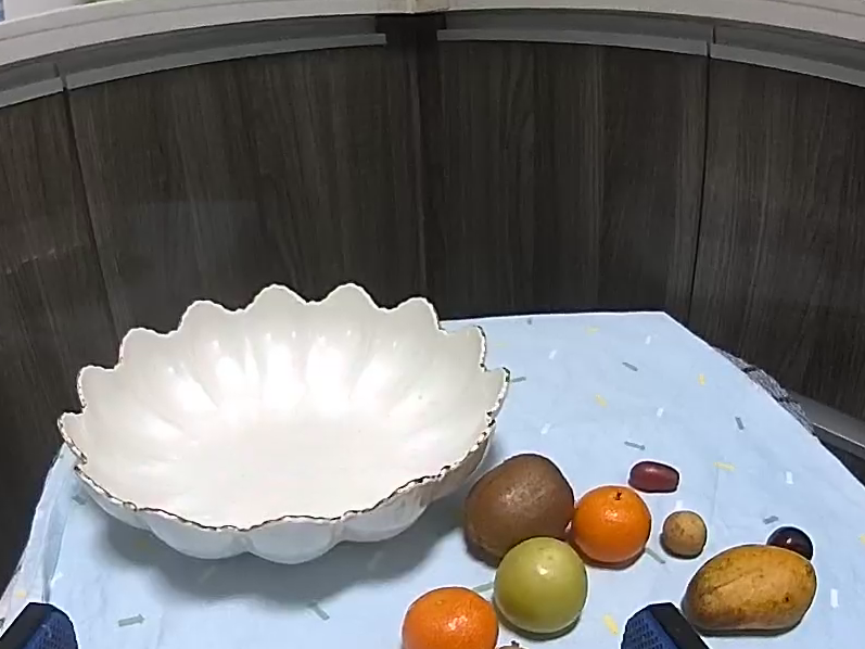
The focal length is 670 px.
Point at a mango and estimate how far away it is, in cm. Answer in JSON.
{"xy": [750, 587], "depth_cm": 28.7}
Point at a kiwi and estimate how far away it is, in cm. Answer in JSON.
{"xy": [518, 505], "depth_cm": 34.8}
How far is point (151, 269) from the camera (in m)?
0.648
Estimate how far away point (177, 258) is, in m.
0.663
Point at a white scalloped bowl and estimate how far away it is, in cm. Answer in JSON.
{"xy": [280, 420], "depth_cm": 50.2}
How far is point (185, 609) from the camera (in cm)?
35.1
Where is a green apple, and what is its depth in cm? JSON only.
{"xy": [538, 584], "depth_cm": 30.7}
